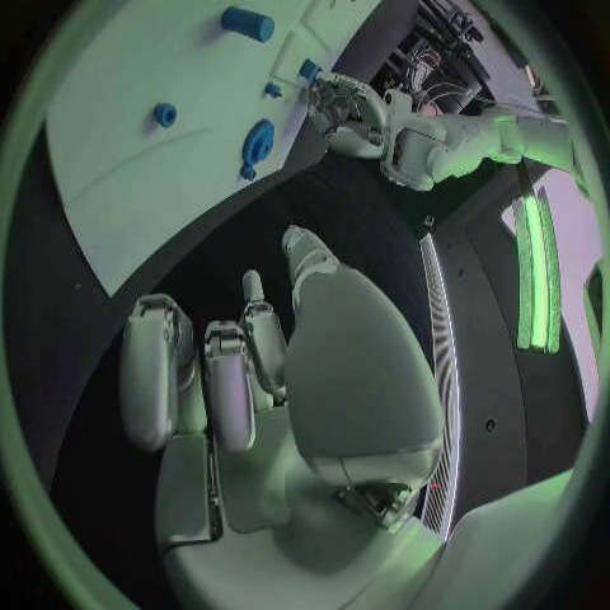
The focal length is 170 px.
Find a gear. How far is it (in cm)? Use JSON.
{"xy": [259, 141], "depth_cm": 20.0}
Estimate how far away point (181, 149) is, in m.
0.113
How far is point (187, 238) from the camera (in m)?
0.229
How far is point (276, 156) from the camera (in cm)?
30.4
